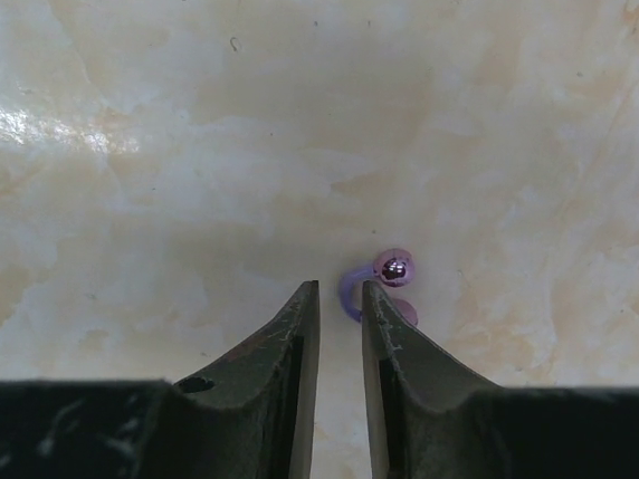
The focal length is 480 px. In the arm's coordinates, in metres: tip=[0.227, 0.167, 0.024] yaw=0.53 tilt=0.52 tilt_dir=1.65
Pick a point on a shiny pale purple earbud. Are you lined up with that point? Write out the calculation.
Shiny pale purple earbud: pixel (390, 268)
Where the gripper would land: (331, 276)
Error right in the image ≈ 0.019 m
Error up in the image ≈ 0.001 m
Image right, in the arm's axes = (cos(yaw), sin(yaw)) = (cos(0.53), sin(0.53)) = (0.863, 0.506)
Image up, in the arm's axes = (-sin(yaw), cos(yaw)) = (-0.506, 0.863)
Move = error right * image right + error up * image up = 0.019 * (0.863, 0.506) + 0.001 * (-0.506, 0.863) = (0.016, 0.010) m
New position = tip + move = (0.227, 0.167) + (0.016, 0.010) = (0.243, 0.177) m
Distance to move = sqrt(0.016^2 + 0.010^2) = 0.019 m
Lined up (within 0.02 m)? 0.019 < 0.02, so yes
